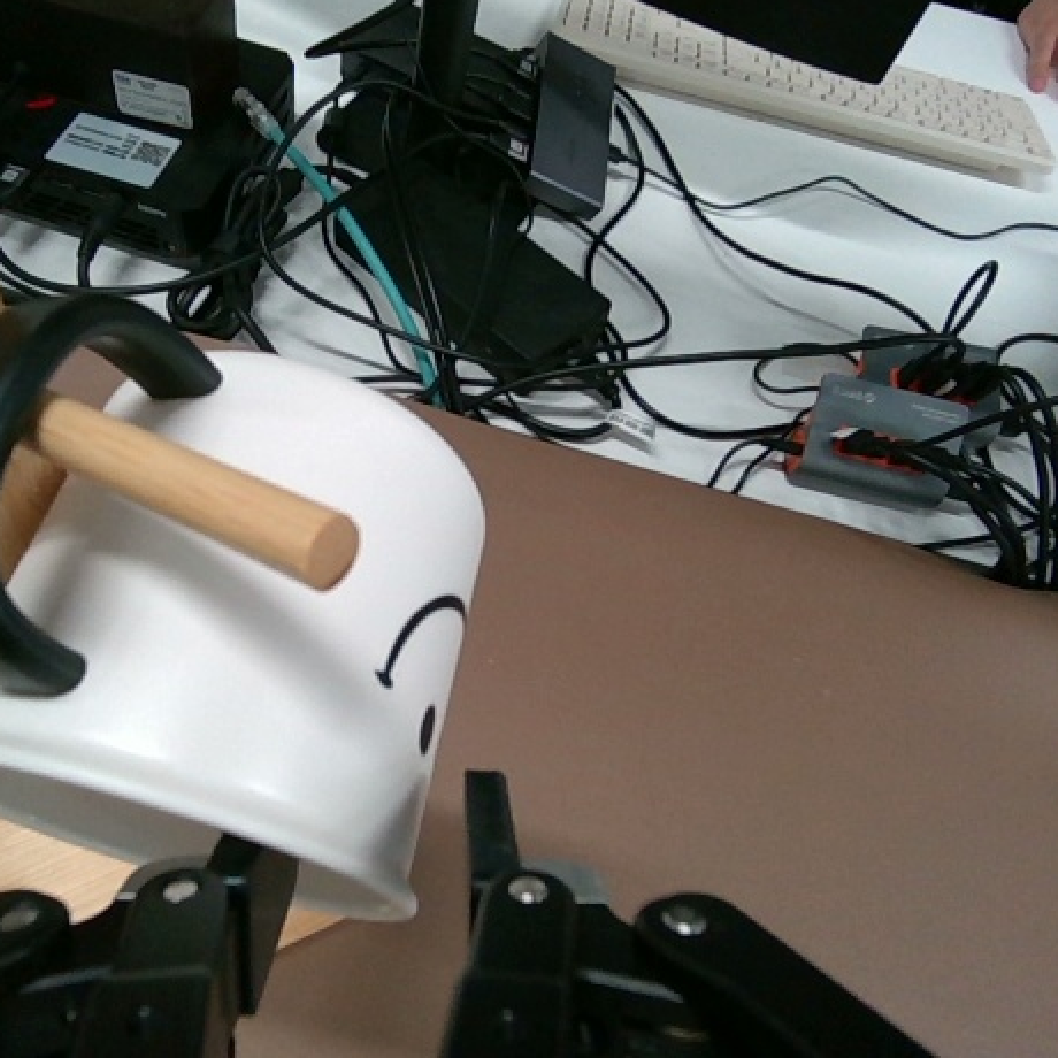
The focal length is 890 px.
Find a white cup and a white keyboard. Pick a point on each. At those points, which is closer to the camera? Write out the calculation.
White cup: pixel (258, 707), depth ≈ 13.3 cm
White keyboard: pixel (928, 116), depth ≈ 75.4 cm
Depths: 13.3 < 75.4
Closer: white cup
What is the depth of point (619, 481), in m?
0.53
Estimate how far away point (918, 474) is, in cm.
53.6
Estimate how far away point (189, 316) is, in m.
0.55
